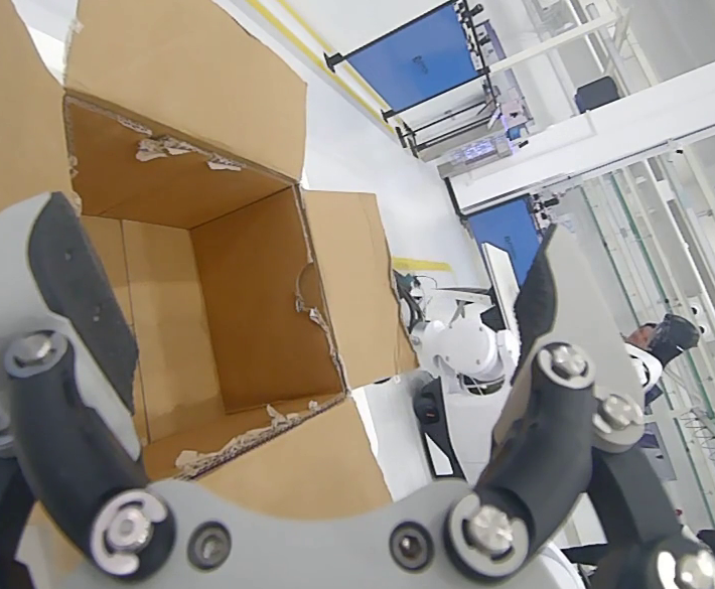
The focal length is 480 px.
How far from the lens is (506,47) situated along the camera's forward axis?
6187mm

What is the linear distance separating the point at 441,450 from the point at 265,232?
2631 millimetres

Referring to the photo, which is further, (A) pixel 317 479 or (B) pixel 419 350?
(B) pixel 419 350

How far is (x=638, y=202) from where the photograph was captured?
7.248 m

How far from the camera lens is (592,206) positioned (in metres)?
7.531

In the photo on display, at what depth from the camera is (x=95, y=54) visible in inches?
10.51

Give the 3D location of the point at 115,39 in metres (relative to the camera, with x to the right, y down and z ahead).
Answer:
(-0.160, -0.166, 0.279)

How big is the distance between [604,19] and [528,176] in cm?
226.8

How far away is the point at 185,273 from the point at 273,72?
0.838ft

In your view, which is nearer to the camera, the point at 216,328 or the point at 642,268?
the point at 216,328

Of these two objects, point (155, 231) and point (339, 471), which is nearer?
point (339, 471)

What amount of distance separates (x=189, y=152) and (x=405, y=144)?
5.137 m

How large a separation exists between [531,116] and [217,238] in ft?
21.535

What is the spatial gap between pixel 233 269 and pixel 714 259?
8.133m

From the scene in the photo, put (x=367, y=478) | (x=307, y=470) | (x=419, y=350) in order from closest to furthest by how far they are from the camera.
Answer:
(x=307, y=470)
(x=367, y=478)
(x=419, y=350)

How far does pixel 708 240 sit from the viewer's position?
692.3 centimetres

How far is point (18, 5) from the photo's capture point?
3.465 feet

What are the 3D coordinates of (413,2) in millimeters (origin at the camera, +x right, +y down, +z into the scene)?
(388, -1925, 2952)

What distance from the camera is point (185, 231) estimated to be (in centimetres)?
57.9

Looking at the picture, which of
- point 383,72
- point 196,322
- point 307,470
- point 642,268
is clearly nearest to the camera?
point 307,470

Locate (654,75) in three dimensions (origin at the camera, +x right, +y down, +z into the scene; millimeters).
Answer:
(3897, -2845, 6134)

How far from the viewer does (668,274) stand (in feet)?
23.924

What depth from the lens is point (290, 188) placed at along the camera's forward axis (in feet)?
1.735
